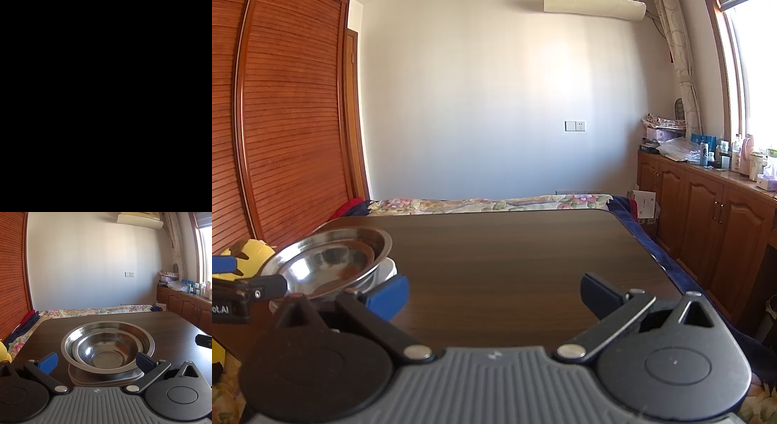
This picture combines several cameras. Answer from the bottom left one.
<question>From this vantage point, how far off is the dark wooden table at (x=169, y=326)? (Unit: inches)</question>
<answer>17.3 in.</answer>
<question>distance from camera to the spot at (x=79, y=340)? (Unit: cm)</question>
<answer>24.9 cm.</answer>
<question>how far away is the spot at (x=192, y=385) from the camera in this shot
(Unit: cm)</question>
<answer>5.2 cm.</answer>
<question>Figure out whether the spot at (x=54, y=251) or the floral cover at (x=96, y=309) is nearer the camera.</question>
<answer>The floral cover at (x=96, y=309).</answer>
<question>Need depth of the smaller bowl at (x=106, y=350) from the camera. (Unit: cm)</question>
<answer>26.5 cm.</answer>
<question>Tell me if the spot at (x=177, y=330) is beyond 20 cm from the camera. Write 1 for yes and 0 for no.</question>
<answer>1</answer>
